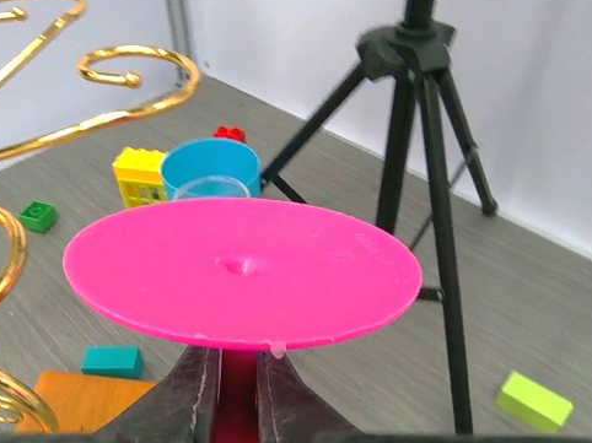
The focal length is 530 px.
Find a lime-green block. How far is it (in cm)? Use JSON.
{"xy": [527, 401], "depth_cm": 42.9}
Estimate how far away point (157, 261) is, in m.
0.115
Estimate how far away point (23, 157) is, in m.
0.774
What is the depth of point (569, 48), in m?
0.494
